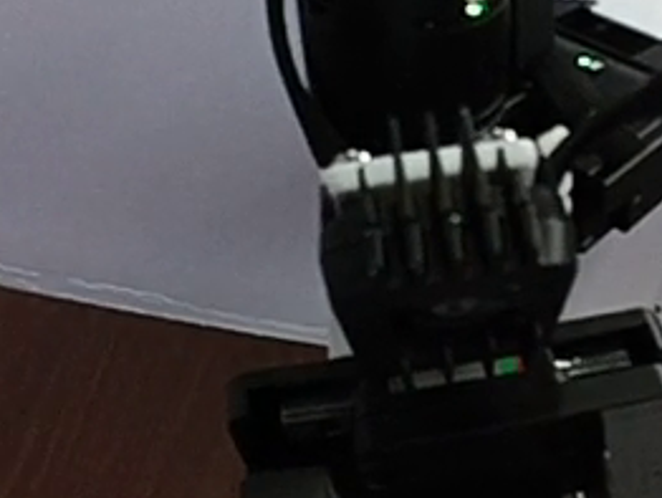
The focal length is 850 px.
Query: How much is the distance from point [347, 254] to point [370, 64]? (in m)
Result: Around 0.096 m.
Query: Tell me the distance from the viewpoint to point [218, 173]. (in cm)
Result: Around 76.5 cm.
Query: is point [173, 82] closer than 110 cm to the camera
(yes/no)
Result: Yes.
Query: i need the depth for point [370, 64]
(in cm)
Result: Around 19.9 cm.
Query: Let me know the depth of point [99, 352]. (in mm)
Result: Around 733 mm.
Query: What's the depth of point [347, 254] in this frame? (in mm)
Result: Around 114 mm.
